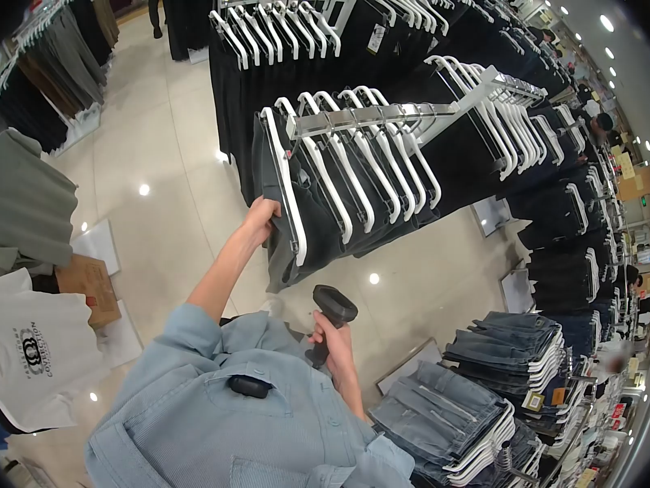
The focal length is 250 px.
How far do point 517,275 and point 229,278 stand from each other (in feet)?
9.417

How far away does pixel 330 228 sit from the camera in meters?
0.570

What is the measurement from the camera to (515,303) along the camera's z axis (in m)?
1.984

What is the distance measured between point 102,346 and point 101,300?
1.482 ft

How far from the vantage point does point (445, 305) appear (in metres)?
1.904

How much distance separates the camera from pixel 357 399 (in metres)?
0.419

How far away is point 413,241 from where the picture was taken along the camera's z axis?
201.2 centimetres

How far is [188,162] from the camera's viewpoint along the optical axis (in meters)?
1.534

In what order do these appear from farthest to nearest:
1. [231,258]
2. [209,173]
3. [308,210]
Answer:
[209,173], [308,210], [231,258]

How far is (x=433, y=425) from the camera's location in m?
0.731

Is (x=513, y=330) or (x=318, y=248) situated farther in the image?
(x=513, y=330)

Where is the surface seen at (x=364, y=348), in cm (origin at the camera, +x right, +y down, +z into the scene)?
(28.0, 72.4, 163.5)

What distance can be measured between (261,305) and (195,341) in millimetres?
1211

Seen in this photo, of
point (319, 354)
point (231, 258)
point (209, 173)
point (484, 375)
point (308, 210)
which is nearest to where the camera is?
point (231, 258)

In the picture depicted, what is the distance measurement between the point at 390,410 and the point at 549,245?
1899 mm

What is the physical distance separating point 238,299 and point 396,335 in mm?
1136

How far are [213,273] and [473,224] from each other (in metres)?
2.458

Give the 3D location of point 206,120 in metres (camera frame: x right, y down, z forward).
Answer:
(-0.881, -0.935, 1.567)

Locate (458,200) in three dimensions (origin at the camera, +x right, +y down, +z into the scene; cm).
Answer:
(39.5, -13.2, 66.0)

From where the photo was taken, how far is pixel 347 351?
0.440 m

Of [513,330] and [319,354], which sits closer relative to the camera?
[319,354]

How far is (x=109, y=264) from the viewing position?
1.247 metres

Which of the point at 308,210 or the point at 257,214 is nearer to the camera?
the point at 257,214
